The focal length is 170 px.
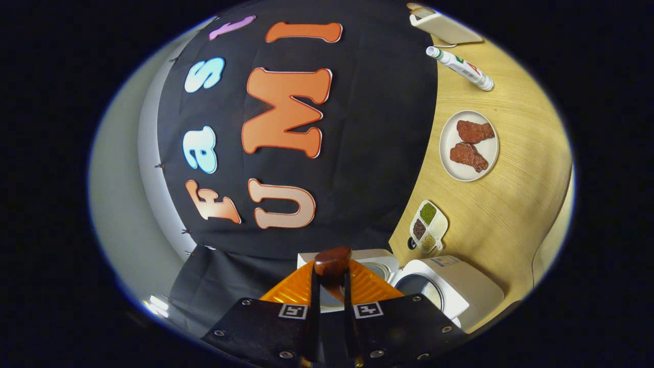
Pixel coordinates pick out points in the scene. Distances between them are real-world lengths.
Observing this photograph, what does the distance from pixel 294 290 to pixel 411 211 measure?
0.66 meters

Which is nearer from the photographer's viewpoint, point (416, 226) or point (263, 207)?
point (416, 226)

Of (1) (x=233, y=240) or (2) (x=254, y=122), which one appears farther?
(1) (x=233, y=240)

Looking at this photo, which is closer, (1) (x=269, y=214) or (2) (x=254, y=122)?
(2) (x=254, y=122)

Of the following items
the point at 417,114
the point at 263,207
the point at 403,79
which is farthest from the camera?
the point at 263,207

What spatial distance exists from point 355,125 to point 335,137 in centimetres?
8.7

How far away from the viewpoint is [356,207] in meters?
0.72

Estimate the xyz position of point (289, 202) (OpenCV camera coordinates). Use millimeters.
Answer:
(-168, 73, 689)

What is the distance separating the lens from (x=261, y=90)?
0.45 metres

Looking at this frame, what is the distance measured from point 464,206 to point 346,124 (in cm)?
48.5

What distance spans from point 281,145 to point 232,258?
87.0 centimetres

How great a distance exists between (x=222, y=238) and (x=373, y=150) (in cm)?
96.6

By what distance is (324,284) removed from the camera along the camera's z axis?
11.0cm

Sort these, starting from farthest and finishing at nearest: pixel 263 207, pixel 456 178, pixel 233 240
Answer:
pixel 233 240 → pixel 263 207 → pixel 456 178

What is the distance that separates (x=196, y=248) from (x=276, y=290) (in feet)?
4.05

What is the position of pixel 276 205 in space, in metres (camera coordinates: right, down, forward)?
(-0.229, 0.087, 0.691)

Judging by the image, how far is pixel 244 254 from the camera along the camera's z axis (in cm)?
82.8

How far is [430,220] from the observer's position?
46.2cm

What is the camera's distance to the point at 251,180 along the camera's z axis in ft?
2.06

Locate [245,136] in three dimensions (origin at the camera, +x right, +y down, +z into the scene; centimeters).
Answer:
(-31.3, -21.8, 53.7)

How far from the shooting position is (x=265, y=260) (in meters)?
0.86

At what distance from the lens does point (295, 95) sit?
1.547 ft

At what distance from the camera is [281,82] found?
0.44 meters
